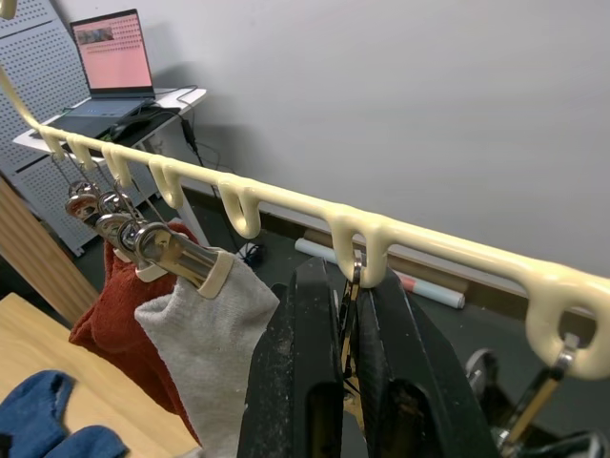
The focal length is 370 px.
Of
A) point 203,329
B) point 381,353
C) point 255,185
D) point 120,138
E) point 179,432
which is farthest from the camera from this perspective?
point 120,138

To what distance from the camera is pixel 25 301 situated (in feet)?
1.649

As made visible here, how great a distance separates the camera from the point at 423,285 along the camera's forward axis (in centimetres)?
110.6

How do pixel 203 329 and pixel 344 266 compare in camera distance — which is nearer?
pixel 344 266

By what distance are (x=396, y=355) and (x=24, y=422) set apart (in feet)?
1.460

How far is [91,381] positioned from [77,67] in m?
1.466

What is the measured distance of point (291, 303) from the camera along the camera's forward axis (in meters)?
0.077

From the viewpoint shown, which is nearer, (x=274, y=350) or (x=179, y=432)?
(x=274, y=350)

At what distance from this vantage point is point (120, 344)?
0.185m

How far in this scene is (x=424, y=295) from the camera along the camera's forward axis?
1107mm

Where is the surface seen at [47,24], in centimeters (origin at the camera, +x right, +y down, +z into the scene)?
(-93.0, -73.5, 133.9)

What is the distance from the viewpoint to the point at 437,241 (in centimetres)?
7.2

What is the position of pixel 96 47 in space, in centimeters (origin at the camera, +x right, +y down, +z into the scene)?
(-67.4, -58.5, 120.1)

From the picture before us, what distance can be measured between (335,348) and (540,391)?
5.7 centimetres

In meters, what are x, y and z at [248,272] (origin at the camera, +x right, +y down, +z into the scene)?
(-0.023, 0.019, 0.153)

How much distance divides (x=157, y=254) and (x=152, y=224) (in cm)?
1.1

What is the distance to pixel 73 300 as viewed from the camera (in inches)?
18.50

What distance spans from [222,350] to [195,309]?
2.1 cm

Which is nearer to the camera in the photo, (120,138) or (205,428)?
(205,428)

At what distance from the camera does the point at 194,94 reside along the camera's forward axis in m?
1.100

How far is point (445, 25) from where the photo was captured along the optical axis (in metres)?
0.686

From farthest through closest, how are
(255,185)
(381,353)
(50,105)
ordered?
(50,105), (255,185), (381,353)

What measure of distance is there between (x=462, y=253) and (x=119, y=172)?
0.137 meters
